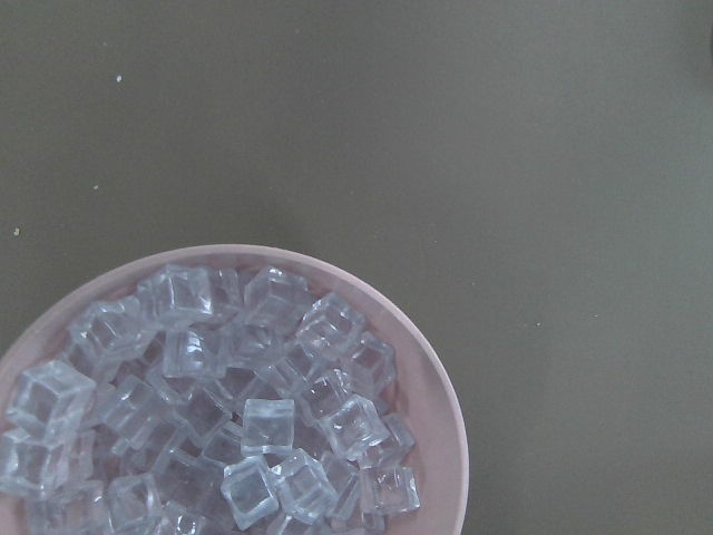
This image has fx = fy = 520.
> How far away from the viewer does the surface at (120, 45) sit (cm)?
28.1 cm
> Depth reading at the surface at (450, 427) (cm)?
22.8 cm
> Can you measure the surface at (289, 308) to the surface at (120, 45) (cm)?
17.6 cm
> distance from camera to the surface at (490, 94) (cm)?
32.4 cm
